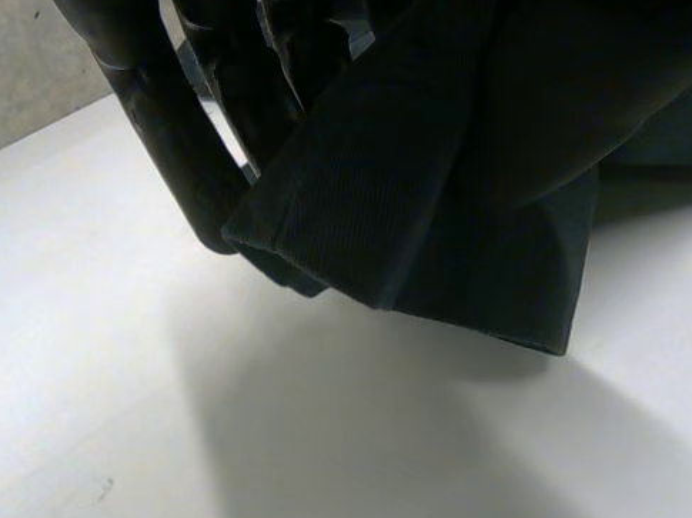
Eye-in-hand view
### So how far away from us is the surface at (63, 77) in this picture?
Somewhere near 61.4 cm.

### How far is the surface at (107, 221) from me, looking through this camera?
43.4 cm, roughly.

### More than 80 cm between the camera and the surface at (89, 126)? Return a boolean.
False

